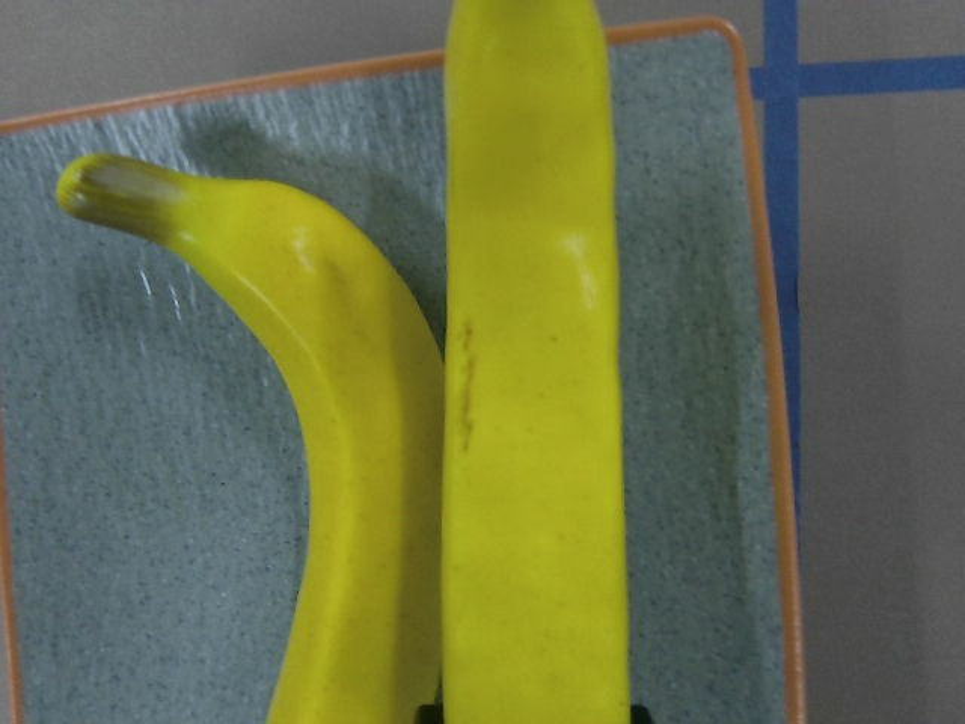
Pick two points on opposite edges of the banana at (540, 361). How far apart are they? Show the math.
Actual size ≈ 3.2 cm
Edges: (447, 363), (617, 360)
Apparent size = sqrt((617 - 447)^2 + (363 - 360)^2) = 170 px
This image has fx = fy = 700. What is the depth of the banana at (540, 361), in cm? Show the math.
Distance = focal length * actual size / apparent size = 700 * 3.2 / 170 = 13.2 cm
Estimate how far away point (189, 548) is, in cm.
20.5
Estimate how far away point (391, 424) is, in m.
0.17
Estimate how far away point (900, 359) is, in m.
0.21
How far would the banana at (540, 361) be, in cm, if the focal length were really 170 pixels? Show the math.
Distance = focal length * actual size / apparent size = 170 * 3.2 / 170 = 3.2 cm
